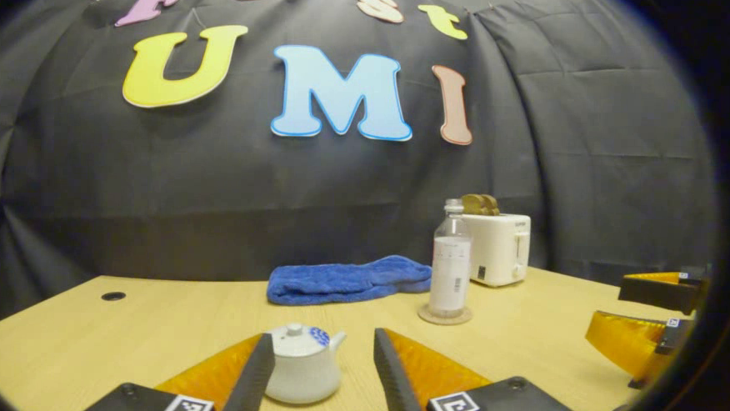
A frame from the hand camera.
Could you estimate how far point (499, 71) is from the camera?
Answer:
about 0.81 m
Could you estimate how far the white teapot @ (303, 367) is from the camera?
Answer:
about 0.19 m
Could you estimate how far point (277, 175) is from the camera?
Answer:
about 0.59 m
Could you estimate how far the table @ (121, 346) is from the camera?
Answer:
about 0.19 m
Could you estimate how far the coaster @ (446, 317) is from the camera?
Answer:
about 0.38 m
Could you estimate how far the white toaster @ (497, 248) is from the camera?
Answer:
about 0.51 m
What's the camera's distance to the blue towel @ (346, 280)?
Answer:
about 0.52 m
